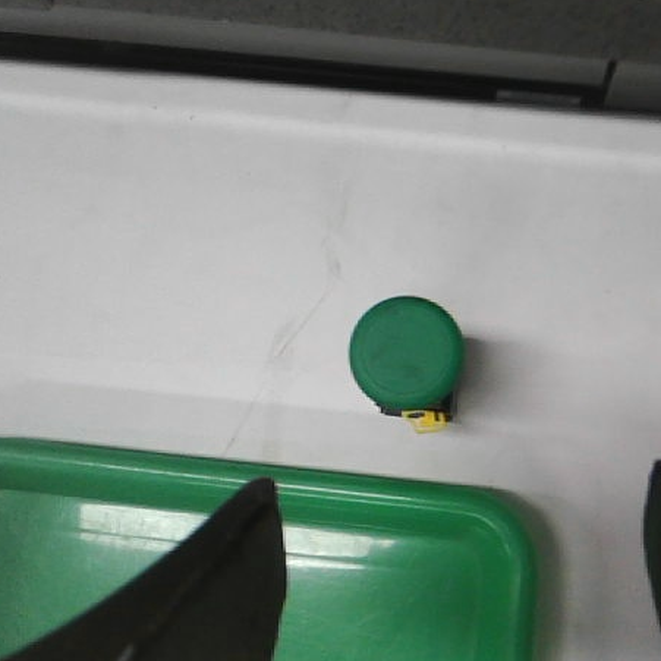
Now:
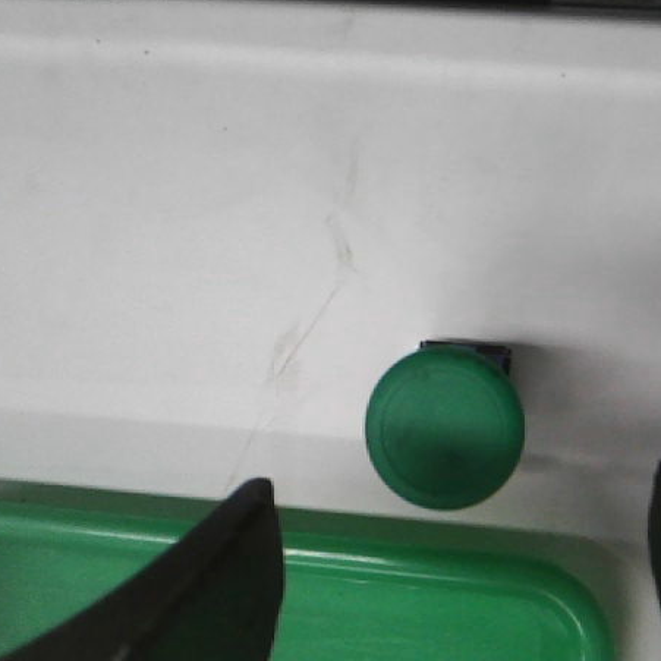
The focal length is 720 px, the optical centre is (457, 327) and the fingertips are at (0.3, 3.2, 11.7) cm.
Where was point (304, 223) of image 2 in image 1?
[304, 244]
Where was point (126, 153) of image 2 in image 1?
[168, 188]
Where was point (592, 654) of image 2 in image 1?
[519, 568]
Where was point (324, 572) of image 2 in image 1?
[304, 500]
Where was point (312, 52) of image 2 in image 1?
[318, 122]
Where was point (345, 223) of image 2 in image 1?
[336, 245]
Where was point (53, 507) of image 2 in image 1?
[84, 448]
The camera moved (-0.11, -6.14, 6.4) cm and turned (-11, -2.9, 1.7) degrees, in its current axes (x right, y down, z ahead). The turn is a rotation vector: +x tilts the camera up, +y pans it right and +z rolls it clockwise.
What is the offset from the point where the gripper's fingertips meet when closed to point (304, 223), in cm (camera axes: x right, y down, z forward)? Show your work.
Same point in image 1: (304, 244)
Lens distortion: small
Without the rotation = (304, 244) rotated by (11, 2.9, -1.7) degrees = (332, 105)
Disparity in y = 105 - 223 = -118 px
Pixels from centre = 105 - 327 = -222 px
Depth = (focal length · move down - pixels from centre · move ahead) / disparity = (720 · (-6.14) - (-222) · 6.4) / (-118) = (-4420.8 - (-1420.8)) / (-118) = -3000 / (-118) = 25.4 cm
Right of the camera = (x - centre x) · depth / focal length = (304 - 457) · 25.4 / 720 = -5.4 cm
Down from the camera = (y - centre y) · depth / focal length = (223 - 327) · 25.4 / 720 = -3.7 cm
Offset = (right, down, depth) - fingertips = (-5.4, -3.7, 25.4) - (0.3, 3.2, 11.7) = (-5.7, -6.9, 13.7) cm
Between the fingers? no
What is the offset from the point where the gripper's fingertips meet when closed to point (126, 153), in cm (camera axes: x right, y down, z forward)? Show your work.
Same point in image 1: (168, 188)
Lens distortion: small
Without the rotation = (168, 188) rotated by (11, 2.9, -1.7) degrees = (188, 50)
Disparity in y = 50 - 153 = -103 px
Pixels from centre = 50 - 327 = -277 px
Depth = (focal length · move down - pixels from centre · move ahead) / disparity = (720 · (-6.14) - (-277) · 6.4) / (-103) = (-4420.8 - (-1772.8)) / (-103) = -2648 / (-103) = 25.7 cm
Right of the camera = (x - centre x) · depth / focal length = (126 - 457) · 25.7 / 720 = -11.8 cm
Down from the camera = (y - centre y) · depth / focal length = (153 - 327) · 25.7 / 720 = -6.2 cm
Offset = (right, down, depth) - fingertips = (-11.8, -6.2, 25.7) - (0.3, 3.2, 11.7) = (-12.1, -9.4, 14.0) cm
Between the fingers? no
